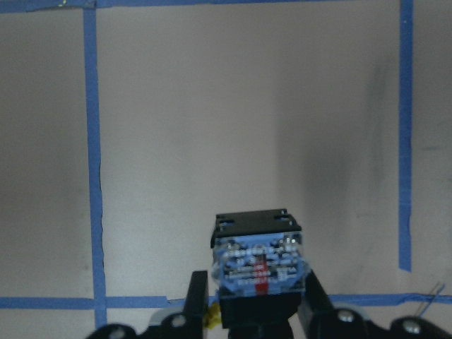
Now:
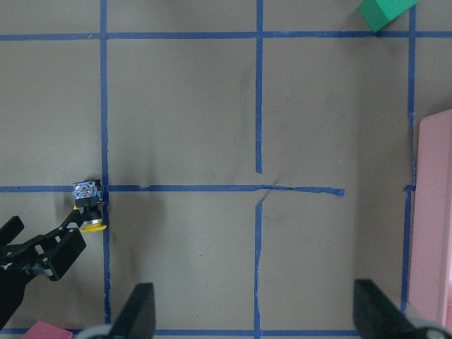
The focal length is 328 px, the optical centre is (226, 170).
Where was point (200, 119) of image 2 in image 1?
[286, 166]
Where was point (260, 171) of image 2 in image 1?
[407, 268]
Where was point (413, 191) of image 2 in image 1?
out of view
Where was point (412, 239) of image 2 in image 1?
out of view
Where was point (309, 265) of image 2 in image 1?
out of view
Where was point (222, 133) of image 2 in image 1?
[332, 192]
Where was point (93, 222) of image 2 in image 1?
out of view
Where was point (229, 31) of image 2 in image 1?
out of view
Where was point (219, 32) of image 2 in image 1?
out of view
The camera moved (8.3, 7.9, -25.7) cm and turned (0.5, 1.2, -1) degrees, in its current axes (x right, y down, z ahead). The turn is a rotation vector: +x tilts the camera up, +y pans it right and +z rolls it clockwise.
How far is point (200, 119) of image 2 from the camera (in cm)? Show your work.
Same point in image 1: (286, 166)
Lens distortion: small
Corrected for the turn = (286, 166) rotated by (-0.5, -1.2, 1) degrees = (279, 170)
Shift in x = 279 − 200 = 79 px
Pixels from centre = 279 − 226 = 53 px
Depth = (focal length × move right − pixels from centre × move ahead) / shift = (328 × 8.3 − 53 × (-25.7)) / 79 = (2722.4 − (-1362.1)) / 79 = 4084.5 / 79 = 51.7 cm
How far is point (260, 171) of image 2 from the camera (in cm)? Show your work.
Same point in image 1: (407, 268)
Lens distortion: small
Corrected for the turn = (407, 268) rotated by (-0.5, -1.2, 1) degrees = (397, 273)
Shift in x = 397 − 260 = 137 px
Pixels from centre = 397 − 226 = 171 px
Depth = (focal length × move right − pixels from centre × move ahead) / shift = (328 × 8.3 − 171 × (-25.7)) / 137 = (2722.4 − (-4394.7)) / 137 = 7117.1 / 137 = 51.9 cm
